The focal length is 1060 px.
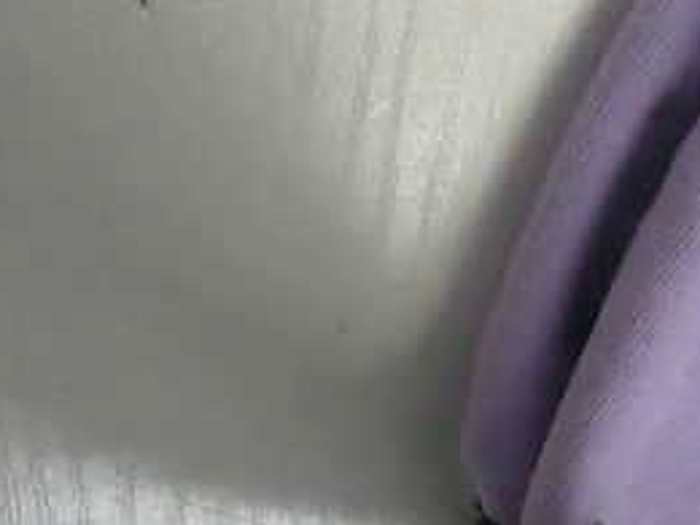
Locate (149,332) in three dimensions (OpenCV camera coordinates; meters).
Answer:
(-0.020, 0.007, 0.112)

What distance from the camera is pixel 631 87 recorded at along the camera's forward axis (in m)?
0.112

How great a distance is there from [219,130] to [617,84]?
41 mm

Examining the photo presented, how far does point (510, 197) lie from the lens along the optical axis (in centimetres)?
11.9

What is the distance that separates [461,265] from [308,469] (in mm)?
31

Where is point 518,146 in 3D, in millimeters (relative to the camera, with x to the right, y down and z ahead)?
(18, -12, 116)

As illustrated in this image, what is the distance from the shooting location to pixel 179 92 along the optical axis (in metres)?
0.101

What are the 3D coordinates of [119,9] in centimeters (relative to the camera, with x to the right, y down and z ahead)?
(-1.9, -2.0, 9.7)

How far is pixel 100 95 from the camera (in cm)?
10.0

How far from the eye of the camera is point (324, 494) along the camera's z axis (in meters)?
0.130

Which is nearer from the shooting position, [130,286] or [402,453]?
[130,286]

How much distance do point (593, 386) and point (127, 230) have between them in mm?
54

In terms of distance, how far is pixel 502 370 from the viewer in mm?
126

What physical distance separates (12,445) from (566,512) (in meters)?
0.063

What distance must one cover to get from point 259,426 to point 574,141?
4.7 centimetres

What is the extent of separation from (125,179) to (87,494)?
0.120ft

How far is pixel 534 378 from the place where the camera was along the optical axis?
12.7 cm

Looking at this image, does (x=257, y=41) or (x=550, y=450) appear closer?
(x=257, y=41)

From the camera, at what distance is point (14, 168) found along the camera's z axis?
0.330ft

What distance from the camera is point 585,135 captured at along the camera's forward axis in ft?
0.377
